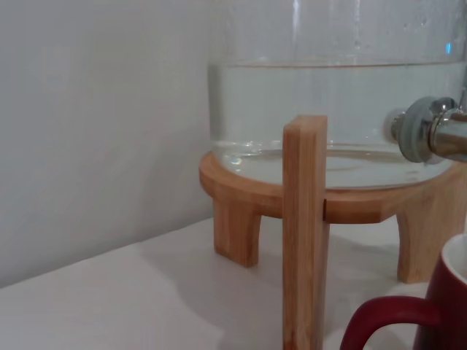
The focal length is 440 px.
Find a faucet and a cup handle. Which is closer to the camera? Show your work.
Faucet: at (438, 130), depth ≈ 21.1 cm
Cup handle: at (379, 318), depth ≈ 18.3 cm
Compare the depths: 18.3 < 21.1
Closer to the camera: cup handle
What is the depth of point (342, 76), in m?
0.224
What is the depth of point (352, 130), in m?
0.235
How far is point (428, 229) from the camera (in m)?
0.316
